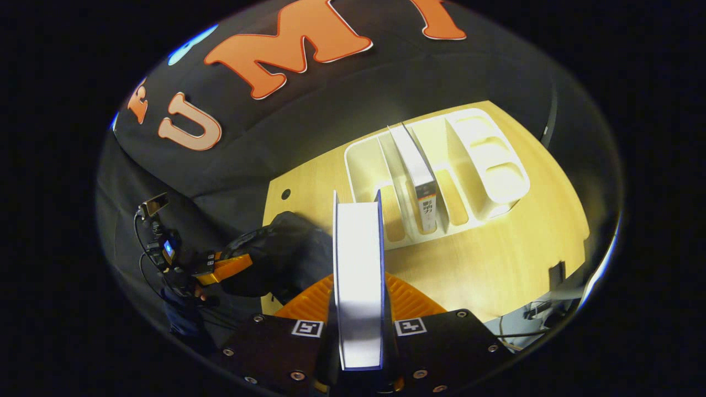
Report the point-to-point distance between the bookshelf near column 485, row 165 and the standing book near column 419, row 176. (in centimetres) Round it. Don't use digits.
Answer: Sixteen centimetres.
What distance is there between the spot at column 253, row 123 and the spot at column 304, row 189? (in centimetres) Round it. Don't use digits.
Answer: Thirty-four centimetres.
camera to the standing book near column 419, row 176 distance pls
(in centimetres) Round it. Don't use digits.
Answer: Twenty-two centimetres.
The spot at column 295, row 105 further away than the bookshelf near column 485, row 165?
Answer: Yes.
